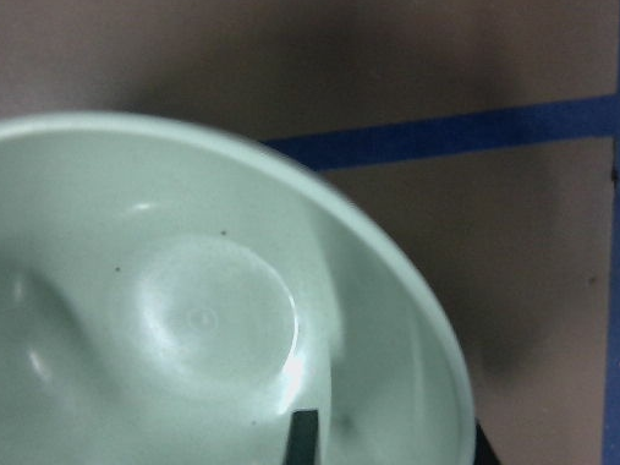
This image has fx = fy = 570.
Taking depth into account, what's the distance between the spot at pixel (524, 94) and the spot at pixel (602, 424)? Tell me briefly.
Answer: 106mm
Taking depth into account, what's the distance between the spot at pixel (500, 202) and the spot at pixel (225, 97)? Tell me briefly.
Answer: 77mm
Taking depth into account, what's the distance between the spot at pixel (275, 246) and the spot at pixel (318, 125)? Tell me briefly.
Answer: 34mm
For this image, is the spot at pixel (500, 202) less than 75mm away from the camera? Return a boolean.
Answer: false
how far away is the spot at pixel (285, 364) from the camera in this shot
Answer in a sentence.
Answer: The camera is 167mm from the spot at pixel (285, 364).
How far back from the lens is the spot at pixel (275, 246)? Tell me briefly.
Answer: Maybe 152mm.
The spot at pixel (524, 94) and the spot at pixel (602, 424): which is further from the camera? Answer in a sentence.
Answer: The spot at pixel (602, 424) is the more distant one.
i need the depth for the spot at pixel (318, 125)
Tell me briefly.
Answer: 146mm or so.
